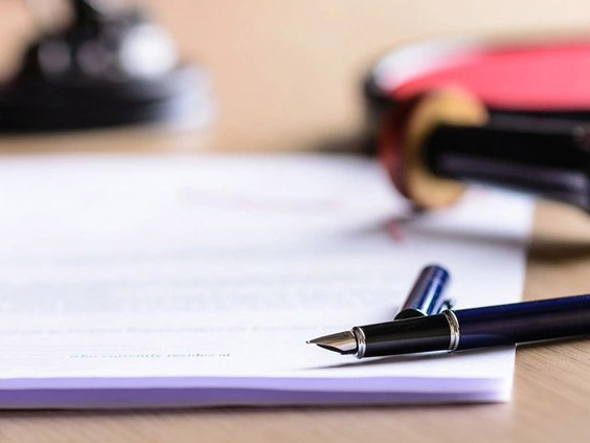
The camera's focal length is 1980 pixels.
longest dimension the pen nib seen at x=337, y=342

Around 13 mm, longest side.

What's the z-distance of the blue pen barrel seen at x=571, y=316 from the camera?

Approximately 559 mm.

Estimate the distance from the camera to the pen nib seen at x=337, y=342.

Its depth is about 537 mm.

